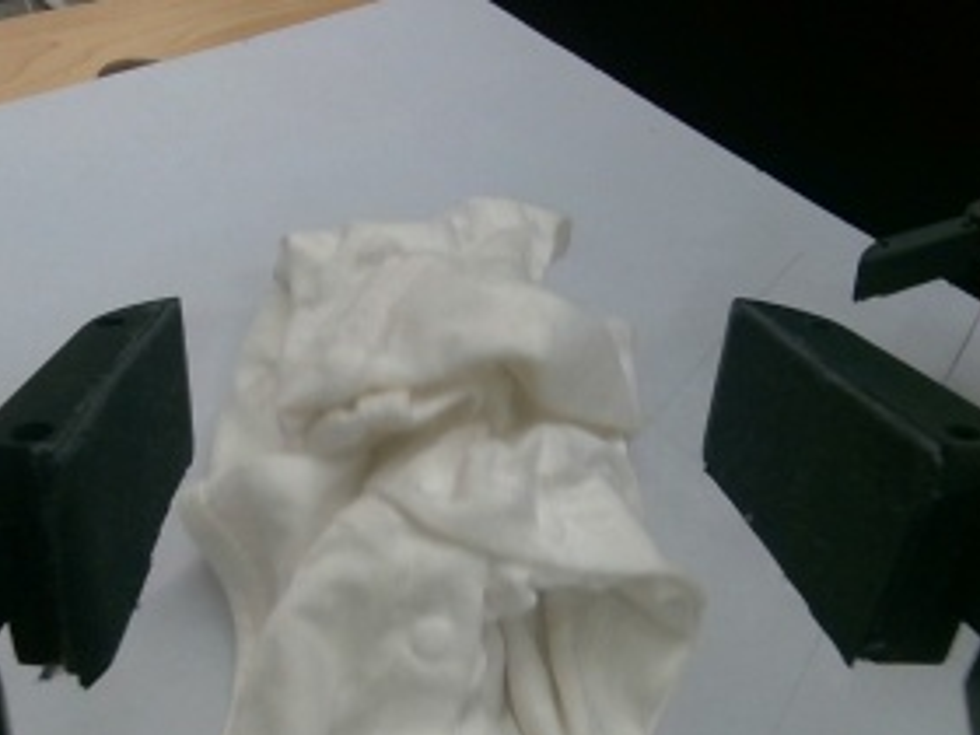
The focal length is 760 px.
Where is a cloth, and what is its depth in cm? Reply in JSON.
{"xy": [432, 579], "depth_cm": 16.8}
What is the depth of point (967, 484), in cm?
7.2
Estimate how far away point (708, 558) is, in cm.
27.0
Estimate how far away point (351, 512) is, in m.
0.172
